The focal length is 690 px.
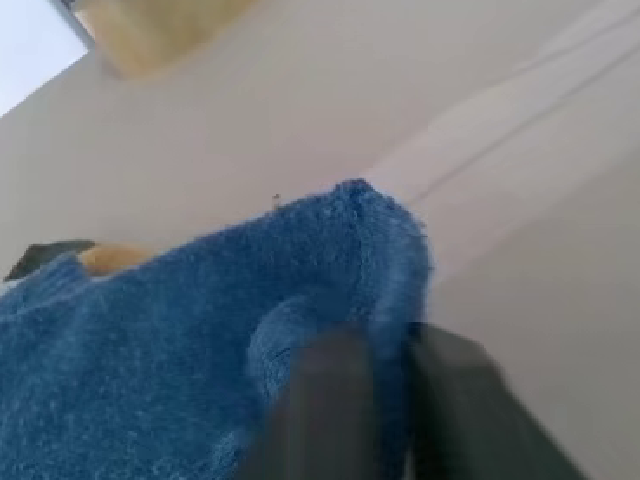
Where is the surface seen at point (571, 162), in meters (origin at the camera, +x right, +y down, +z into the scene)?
(0.056, -0.017, 0.154)

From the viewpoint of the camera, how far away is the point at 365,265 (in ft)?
0.39

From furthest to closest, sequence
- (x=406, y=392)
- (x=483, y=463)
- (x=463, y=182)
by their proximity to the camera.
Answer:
(x=463, y=182)
(x=406, y=392)
(x=483, y=463)

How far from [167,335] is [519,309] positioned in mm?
69

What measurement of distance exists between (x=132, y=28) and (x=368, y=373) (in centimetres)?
34.5

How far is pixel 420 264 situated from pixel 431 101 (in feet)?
0.36

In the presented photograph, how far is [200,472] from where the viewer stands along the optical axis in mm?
115

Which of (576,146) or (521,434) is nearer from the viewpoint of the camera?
(521,434)

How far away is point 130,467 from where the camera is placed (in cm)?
12.4

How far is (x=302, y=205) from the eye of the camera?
132 millimetres

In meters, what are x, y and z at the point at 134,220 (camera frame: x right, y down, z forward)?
(-0.071, -0.007, 0.263)

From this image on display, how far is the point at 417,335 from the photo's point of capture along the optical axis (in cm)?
9.2

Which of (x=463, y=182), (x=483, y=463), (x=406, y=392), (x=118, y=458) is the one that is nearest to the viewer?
(x=483, y=463)

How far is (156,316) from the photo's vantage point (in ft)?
0.47

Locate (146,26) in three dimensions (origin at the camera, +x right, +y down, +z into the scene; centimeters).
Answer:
(-9.3, -11.4, 37.5)

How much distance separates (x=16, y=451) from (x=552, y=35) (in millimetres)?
175

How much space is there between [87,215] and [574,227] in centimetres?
21.6

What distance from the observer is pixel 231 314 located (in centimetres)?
13.4

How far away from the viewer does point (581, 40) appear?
188 millimetres

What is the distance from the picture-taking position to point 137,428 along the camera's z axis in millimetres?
129

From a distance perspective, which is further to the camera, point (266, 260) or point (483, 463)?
point (266, 260)

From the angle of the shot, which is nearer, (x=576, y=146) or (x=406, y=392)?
(x=406, y=392)

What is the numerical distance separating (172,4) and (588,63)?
25.2 centimetres
